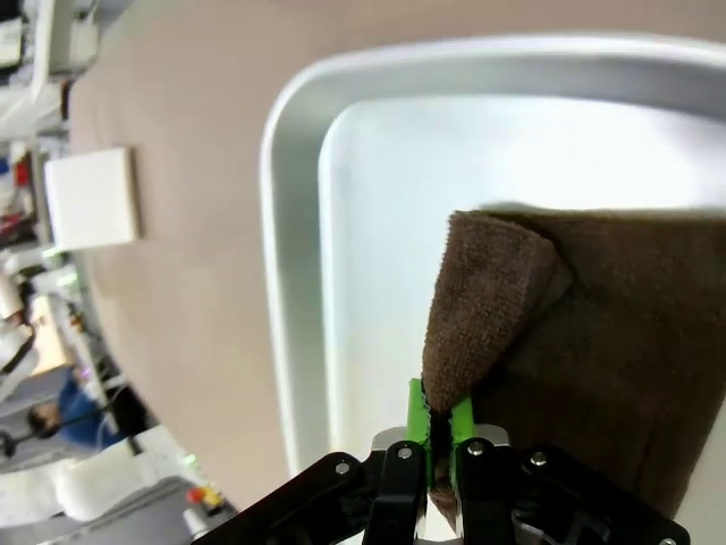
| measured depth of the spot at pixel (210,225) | 294 mm |
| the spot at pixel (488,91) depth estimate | 129 mm |
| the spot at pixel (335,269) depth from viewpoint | 210 mm |
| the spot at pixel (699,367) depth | 101 mm |
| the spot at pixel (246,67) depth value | 221 mm |
